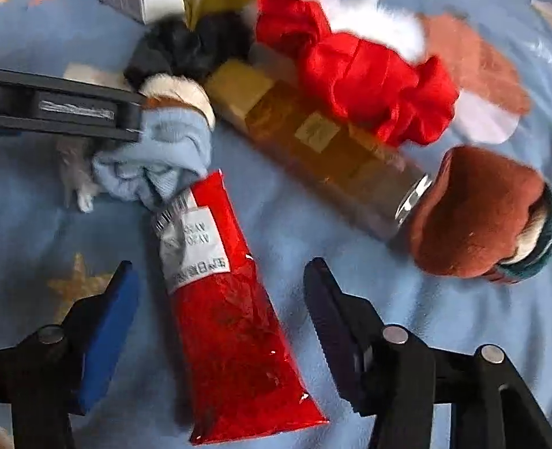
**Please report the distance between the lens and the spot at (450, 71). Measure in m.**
about 0.233 m

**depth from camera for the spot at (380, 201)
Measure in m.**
about 0.135 m

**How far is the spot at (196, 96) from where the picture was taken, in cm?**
about 14.6 cm

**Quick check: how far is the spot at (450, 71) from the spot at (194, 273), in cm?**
about 24.0 cm

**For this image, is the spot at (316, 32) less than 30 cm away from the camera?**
yes

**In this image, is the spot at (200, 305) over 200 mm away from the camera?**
no

